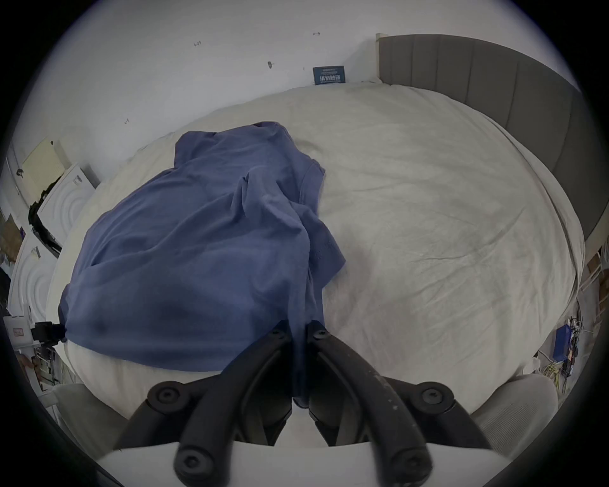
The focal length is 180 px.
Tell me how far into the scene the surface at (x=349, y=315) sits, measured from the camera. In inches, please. Roughly 4.5 in.
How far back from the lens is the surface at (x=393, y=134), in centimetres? It's 23.4 cm away.
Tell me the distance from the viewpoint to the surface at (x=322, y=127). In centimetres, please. About 26.8 cm.
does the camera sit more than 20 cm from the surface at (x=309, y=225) No.
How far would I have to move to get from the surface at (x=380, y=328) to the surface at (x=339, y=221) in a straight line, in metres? Somewhere around 0.094 m.
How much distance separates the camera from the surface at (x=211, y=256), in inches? That's 5.9 in.
